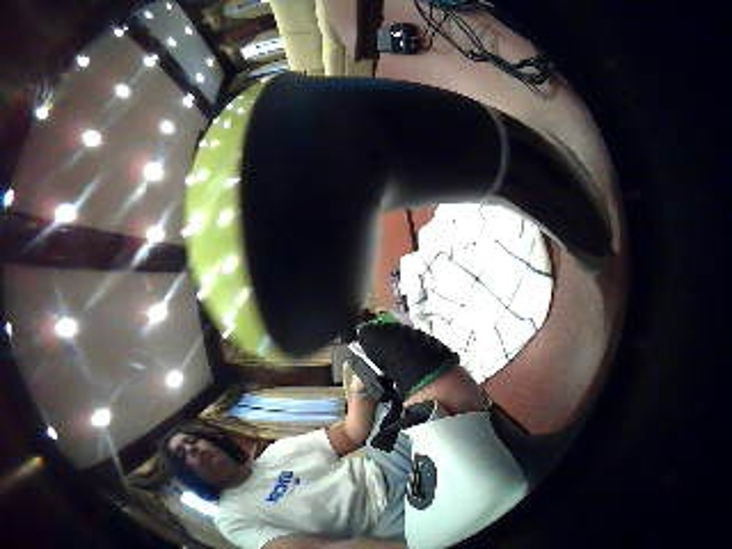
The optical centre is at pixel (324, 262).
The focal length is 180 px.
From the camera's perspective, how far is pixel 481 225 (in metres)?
0.178

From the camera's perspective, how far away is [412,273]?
10.81 inches

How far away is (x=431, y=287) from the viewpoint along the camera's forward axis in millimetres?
251

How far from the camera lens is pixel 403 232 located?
509 mm

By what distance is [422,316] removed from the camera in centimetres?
28.6
